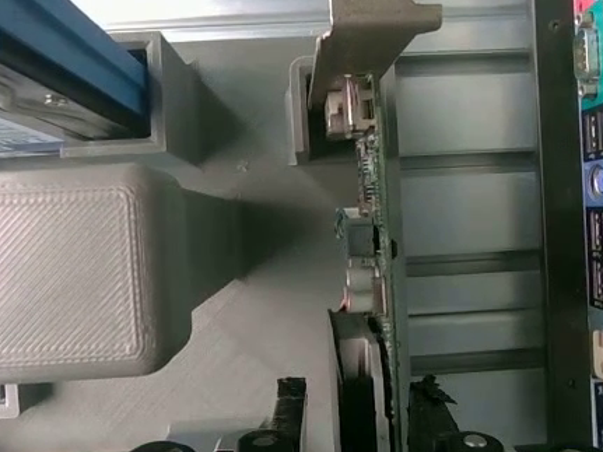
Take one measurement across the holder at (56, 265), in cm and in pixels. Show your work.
True span ≈ 2.8 cm
Opposite edges: (89, 164), (105, 378)
Span in the image = √((105 − 89)² + (378 − 164)²) = 215 px
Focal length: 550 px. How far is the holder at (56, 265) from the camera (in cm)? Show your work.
Distance = focal length × true span / span in the image = 550 × 2.8 / 215 = 7.2 cm
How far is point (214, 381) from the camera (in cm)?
21.2
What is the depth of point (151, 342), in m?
0.07
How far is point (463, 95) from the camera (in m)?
0.22
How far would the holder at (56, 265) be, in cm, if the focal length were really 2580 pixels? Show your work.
Distance = focal length × true span / span in the image = 2580 × 2.8 / 215 = 33.6 cm
